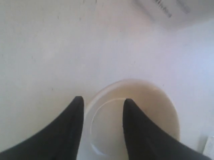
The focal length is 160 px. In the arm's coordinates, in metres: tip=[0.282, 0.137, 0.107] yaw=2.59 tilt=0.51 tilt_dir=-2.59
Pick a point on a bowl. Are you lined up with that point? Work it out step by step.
Bowl: at (150, 100)
Going straight down, the gripper lands at: (84, 103)
Offset right in the picture ≈ 0.083 m
Offset up in the picture ≈ 0.006 m
Picture right, in the arm's axes = (cos(yaw), sin(yaw)) = (cos(2.59), sin(2.59)) = (-0.852, 0.524)
Picture up, in the arm's axes = (-sin(yaw), cos(yaw)) = (-0.524, -0.852)
Move = offset right × picture right + offset up × picture up = 0.083 × (-0.852, 0.524) + 0.006 × (-0.524, -0.852) = (-0.074, 0.038) m
New position = tip + move = (0.282, 0.137) + (-0.074, 0.038) = (0.208, 0.175) m
Distance to move = √((-0.074)² + 0.038²) = 0.083 m
Lined up (within 0.02 m)? 0.083 ≥ 0.02, so no
